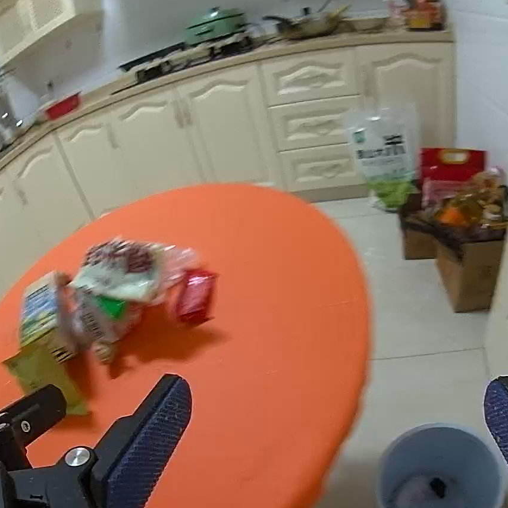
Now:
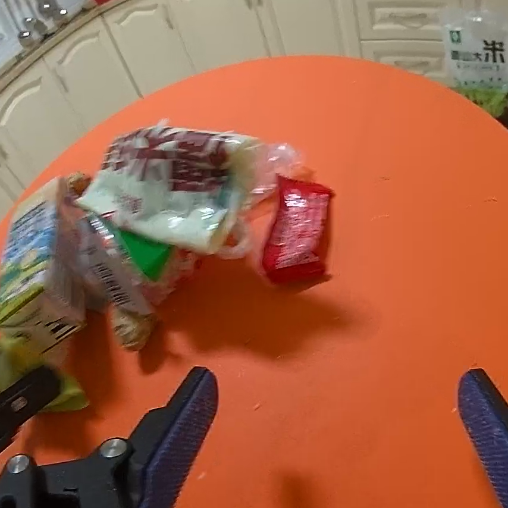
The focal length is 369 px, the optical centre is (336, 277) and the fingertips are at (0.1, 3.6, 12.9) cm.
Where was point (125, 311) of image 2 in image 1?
[101, 342]
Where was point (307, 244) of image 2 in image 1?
[198, 301]
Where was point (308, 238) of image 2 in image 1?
[198, 298]
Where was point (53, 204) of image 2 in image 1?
[54, 286]
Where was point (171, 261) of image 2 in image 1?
[126, 310]
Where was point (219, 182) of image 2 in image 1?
[150, 267]
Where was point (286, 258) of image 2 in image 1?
[186, 309]
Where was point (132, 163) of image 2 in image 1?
[104, 260]
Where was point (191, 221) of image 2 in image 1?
[137, 287]
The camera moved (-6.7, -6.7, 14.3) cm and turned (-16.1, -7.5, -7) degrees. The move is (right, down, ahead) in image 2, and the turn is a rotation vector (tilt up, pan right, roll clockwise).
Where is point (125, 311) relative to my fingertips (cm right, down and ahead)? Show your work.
In image 1: (101, 342)
Lens distortion: noticeable, but triangulation still works here
With the camera's turn undone = (101, 342) rotated by (16.1, 7.5, 7) degrees = (164, 212)
Shift in y = 212 - 311 = -99 px
Pixels from centre = 212 - 277 = -65 px
Depth = (focal length · move down - pixels from centre · move ahead) / shift = (369 · (-6.7) - (-65) · 14.3) / (-99) = (-2472.3 - (-929.5)) / (-99) = -1542.8 / (-99) = 15.6 cm
Right of the camera ≈ -10.1 cm
Down from the camera ≈ 1.7 cm
Offset = (right, down, depth) - fingertips = (-10.1, 1.7, 15.6) - (0.1, 3.6, 12.9) = (-10.2, -1.9, 2.7) cm
Between the fingers? no
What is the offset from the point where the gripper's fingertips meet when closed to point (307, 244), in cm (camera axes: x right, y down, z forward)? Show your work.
In image 1: (198, 301)
Lens distortion: small
With the camera's turn undone = (198, 301) rotated by (16.1, 7.5, 7) degrees = (252, 183)
Shift in y = 183 - 244 = -61 px
Pixels from centre = 183 - 277 = -94 px
Depth = (focal length · move down - pixels from centre · move ahead) / shift = (369 · (-6.7) - (-94) · 14.3) / (-61) = (-2472.3 - (-1344.2)) / (-61) = -1128.1 / (-61) = 18.5 cm
Right of the camera = (x - centre x) · depth / focal length = (307 - 336) · 18.5 / 369 = -1.5 cm
Down from the camera = (y - centre y) · depth / focal length = (244 - 277) · 18.5 / 369 = -1.7 cm
Offset = (right, down, depth) - fingertips = (-1.5, -1.7, 18.5) - (0.1, 3.6, 12.9) = (-1.6, -5.3, 5.6) cm
Between the fingers? no
